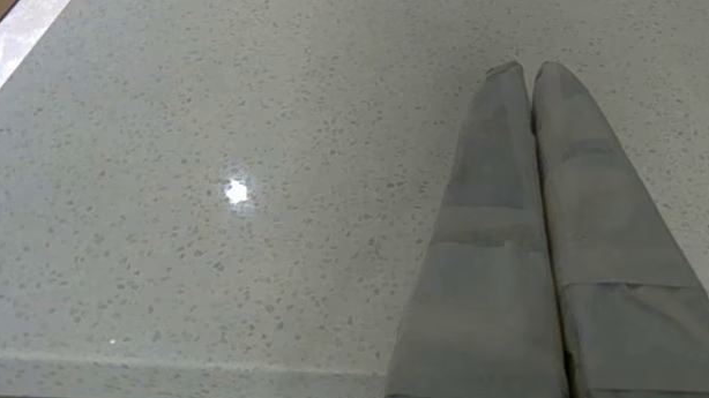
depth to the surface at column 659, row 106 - 42.1 centimetres
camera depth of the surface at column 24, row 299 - 38.9 centimetres
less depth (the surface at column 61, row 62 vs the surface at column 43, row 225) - the surface at column 43, row 225
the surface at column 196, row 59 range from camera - 49.8 centimetres
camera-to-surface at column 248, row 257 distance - 38.7 centimetres
